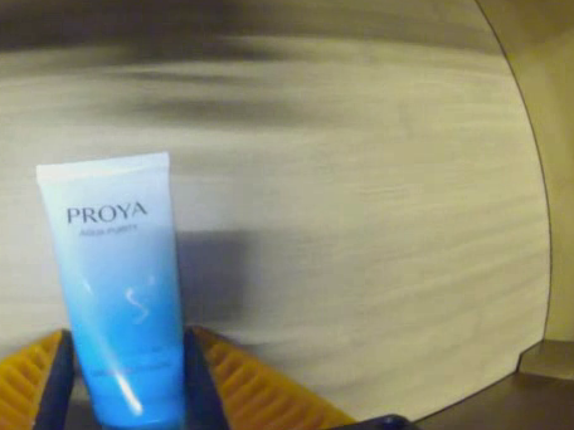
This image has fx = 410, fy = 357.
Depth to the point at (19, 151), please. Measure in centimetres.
11.9
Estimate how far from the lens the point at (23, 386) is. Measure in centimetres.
8.8
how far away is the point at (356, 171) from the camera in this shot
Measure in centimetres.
16.4
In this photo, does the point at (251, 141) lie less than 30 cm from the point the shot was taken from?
yes
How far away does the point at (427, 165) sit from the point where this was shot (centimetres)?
18.0
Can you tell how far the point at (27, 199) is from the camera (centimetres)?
11.9
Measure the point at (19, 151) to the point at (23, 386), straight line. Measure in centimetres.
9.4
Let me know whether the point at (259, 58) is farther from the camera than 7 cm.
yes
